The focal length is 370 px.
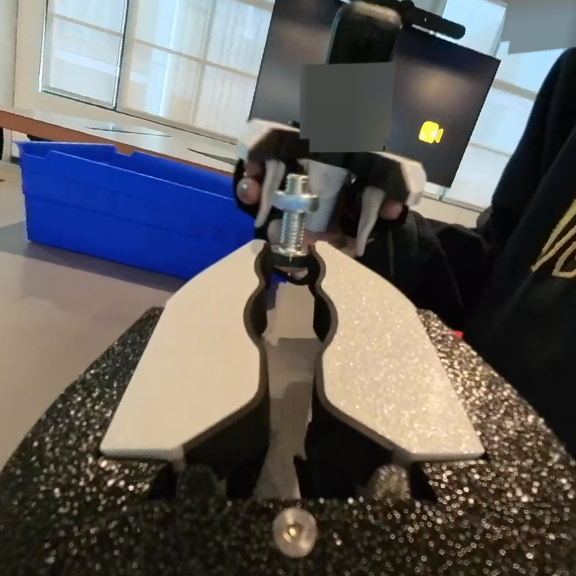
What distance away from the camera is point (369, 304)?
9.7cm

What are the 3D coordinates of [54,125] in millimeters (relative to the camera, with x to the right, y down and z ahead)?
(-456, -320, 718)

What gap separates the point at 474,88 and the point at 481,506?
339.2 centimetres

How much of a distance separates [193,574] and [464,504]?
4.0cm

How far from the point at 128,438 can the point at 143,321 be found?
0.103 feet

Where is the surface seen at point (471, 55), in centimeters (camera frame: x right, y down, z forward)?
(134.1, -171.7, 265.6)

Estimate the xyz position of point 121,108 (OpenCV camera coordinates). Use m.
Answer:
(-1.698, -1.848, 3.748)

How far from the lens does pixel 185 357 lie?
8.2 cm

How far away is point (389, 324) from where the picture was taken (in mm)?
91

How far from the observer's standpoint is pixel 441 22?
8.022ft

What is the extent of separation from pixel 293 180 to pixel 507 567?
0.328 feet

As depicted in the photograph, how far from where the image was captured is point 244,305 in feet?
0.31

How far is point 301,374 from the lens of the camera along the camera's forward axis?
308 mm

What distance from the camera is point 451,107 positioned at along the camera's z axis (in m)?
2.78

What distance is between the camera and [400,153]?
2.89 meters

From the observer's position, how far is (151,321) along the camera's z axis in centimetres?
9.1
